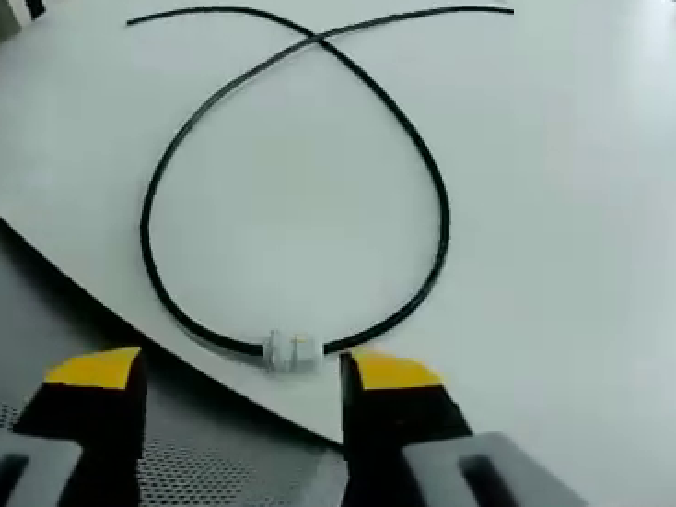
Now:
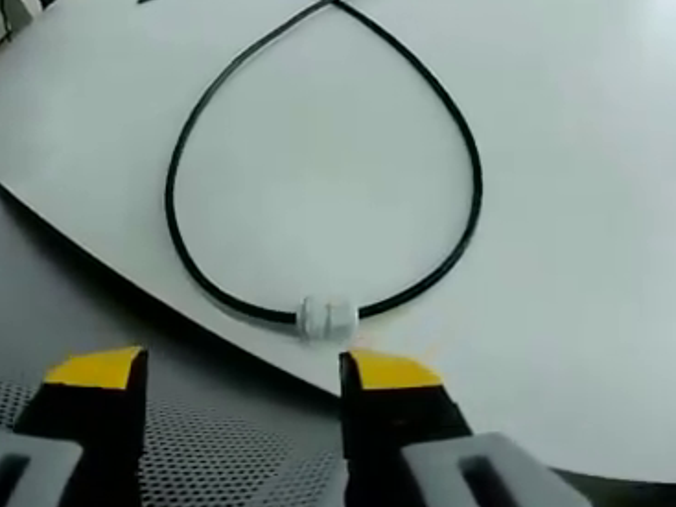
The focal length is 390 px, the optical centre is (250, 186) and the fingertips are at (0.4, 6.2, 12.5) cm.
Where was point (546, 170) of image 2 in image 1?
[515, 214]
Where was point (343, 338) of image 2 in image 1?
[308, 371]
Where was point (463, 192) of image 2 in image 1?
[431, 235]
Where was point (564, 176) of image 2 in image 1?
[534, 219]
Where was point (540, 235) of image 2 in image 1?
[507, 276]
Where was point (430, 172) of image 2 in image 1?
[399, 216]
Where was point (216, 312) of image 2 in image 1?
[185, 340]
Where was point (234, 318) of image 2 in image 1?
[203, 346]
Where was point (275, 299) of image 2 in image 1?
[243, 331]
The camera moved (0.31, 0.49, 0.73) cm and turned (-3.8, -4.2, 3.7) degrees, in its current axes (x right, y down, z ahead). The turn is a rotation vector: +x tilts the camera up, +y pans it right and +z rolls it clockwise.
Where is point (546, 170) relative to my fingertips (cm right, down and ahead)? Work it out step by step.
Same point in image 1: (515, 214)
Lens distortion: too large to triangulate
Estimated depth ≈ 21.7 cm
Right of the camera ≈ 20.8 cm
Down from the camera ≈ -1.1 cm
From the fingertips = (right, down, depth) − fingertips = (20.8, -1.1, 21.7) − (0.4, 6.2, 12.5) = (20.4, -7.3, 9.2) cm
Would closing now pinch that exact spot? no
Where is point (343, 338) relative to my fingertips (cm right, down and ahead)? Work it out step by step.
Same point in image 1: (308, 371)
Lens distortion: too large to triangulate
Estimated depth ≈ 19.8 cm
Right of the camera ≈ 5.1 cm
Down from the camera ≈ 8.3 cm
From the fingertips = (right, down, depth) − fingertips = (5.1, 8.3, 19.8) − (0.4, 6.2, 12.5) = (4.7, 2.1, 7.3) cm
Would closing now pinch that exact spot? no
